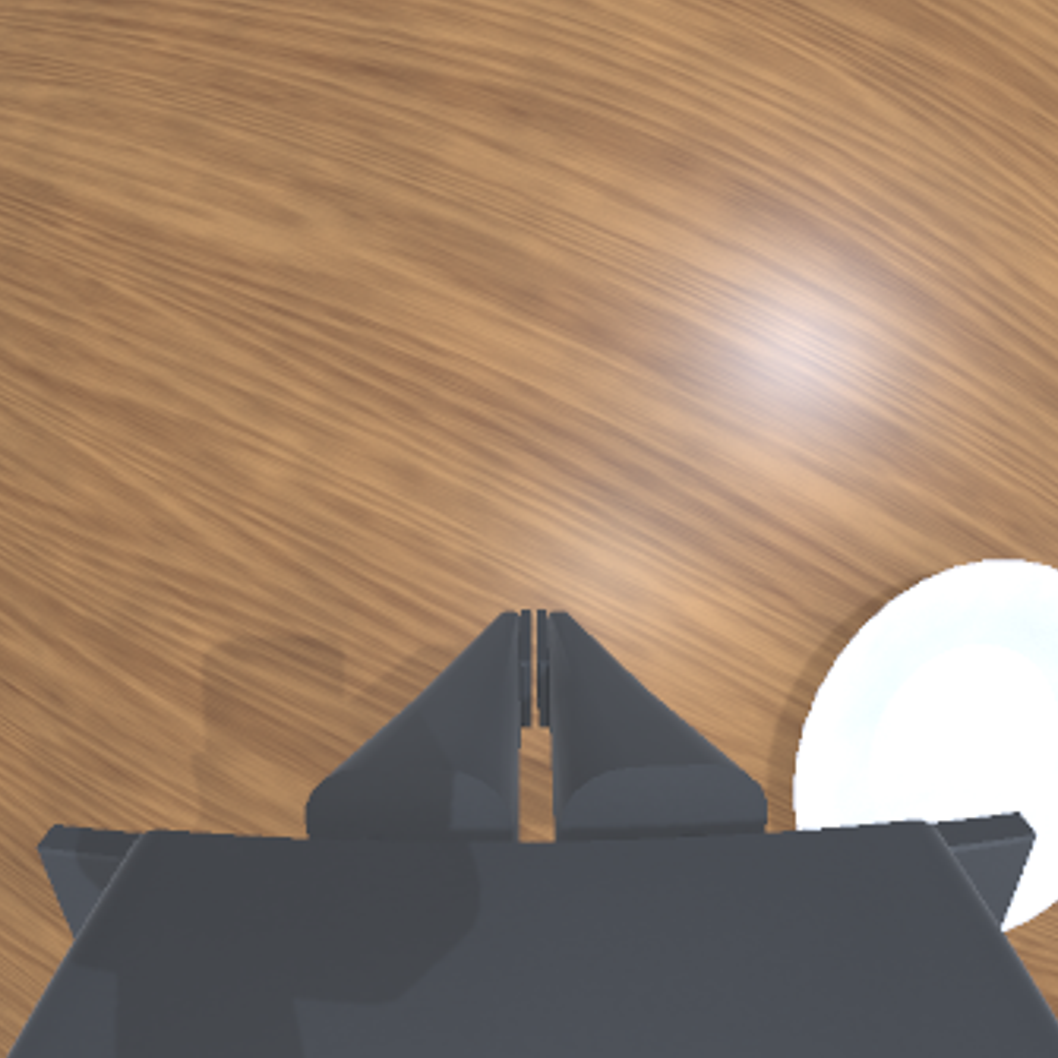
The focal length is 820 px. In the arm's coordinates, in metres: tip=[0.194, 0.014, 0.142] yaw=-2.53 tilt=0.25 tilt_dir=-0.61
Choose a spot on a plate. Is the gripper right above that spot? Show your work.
Plate: pixel (983, 718)
Spot straight below the gripper: (561, 577)
Error right in the image ≈ 0.160 m
Error up in the image ≈ -0.054 m
Image right, in the arm's axes = (cos(yaw), sin(yaw)) = (cos(-2.53), sin(-2.53)) = (-0.819, -0.574)
Image up, in the arm's axes = (-sin(yaw), cos(yaw)) = (0.574, -0.819)
Move = error right * image right + error up * image up = 0.160 * (-0.819, -0.574) + (-0.054) * (0.574, -0.819) = (-0.162, -0.048) m
New position = tip + move = (0.194, 0.014) + (-0.162, -0.048) = (0.032, -0.034) m
Distance to move = sqrt((-0.162)^2 + (-0.048)^2) = 0.169 m
Lined up (within 0.02 m)? 0.169 >= 0.02, so no
